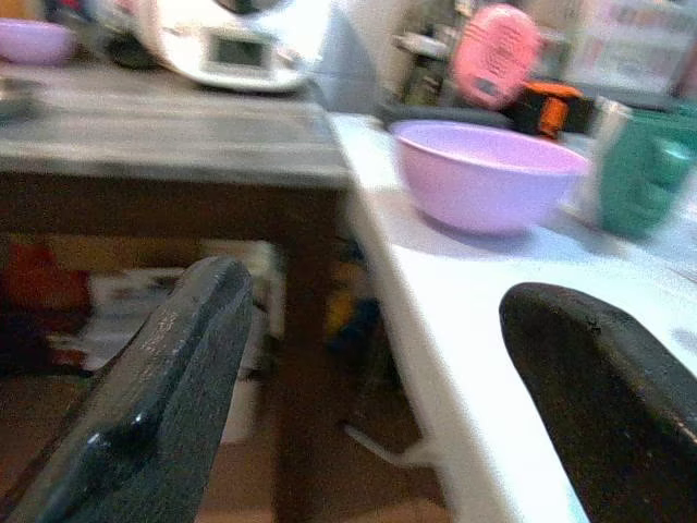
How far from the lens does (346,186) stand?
45.8 cm

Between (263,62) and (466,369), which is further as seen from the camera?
(263,62)

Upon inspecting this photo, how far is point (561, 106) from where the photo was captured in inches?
27.17

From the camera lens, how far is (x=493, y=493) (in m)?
0.159

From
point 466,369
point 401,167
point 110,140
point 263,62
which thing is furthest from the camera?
point 263,62

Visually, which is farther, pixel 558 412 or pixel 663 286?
pixel 663 286

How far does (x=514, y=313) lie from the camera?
0.099m

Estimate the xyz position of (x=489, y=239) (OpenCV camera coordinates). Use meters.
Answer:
(0.110, -0.018, 0.351)

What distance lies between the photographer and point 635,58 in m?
0.789

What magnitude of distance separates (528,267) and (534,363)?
244 mm

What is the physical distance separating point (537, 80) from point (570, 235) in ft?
1.593

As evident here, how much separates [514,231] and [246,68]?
61.9 centimetres

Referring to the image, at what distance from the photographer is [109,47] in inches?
34.99

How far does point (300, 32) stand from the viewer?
780 millimetres

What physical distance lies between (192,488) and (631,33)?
0.967m

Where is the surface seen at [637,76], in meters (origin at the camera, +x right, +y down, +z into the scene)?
(0.529, -0.342, 0.809)

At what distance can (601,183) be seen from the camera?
1.217 ft

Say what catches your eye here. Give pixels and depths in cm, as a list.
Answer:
- bowl [484,174]: 27.5 cm
